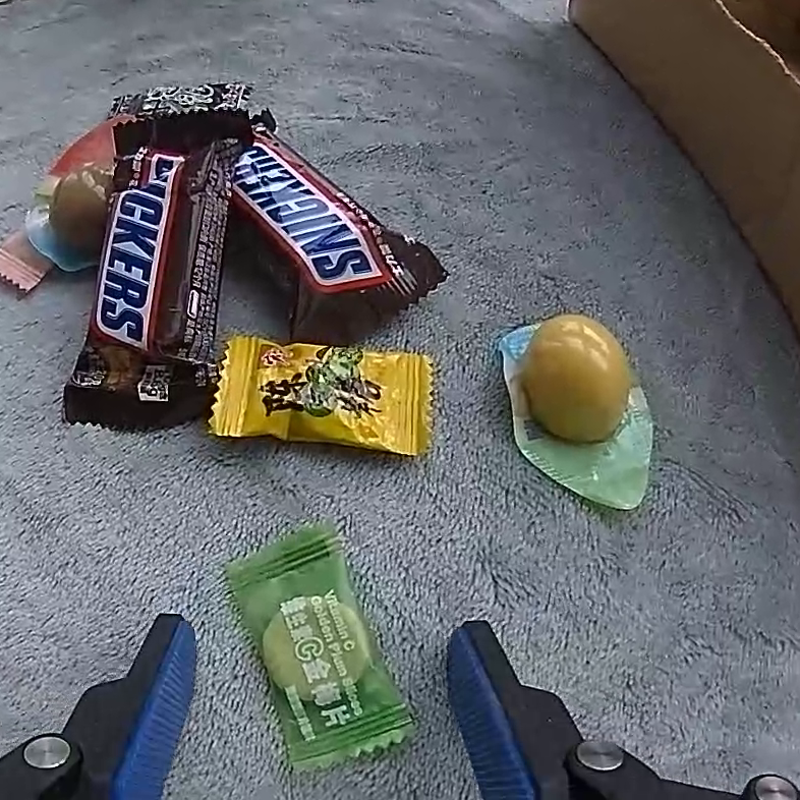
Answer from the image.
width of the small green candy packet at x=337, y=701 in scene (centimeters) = 2.2
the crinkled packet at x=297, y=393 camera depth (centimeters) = 13.3
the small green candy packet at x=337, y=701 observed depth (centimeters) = 11.7
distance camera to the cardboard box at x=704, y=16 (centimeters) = 12.7
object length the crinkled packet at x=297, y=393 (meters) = 0.047
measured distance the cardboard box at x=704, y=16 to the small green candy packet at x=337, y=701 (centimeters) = 22.1
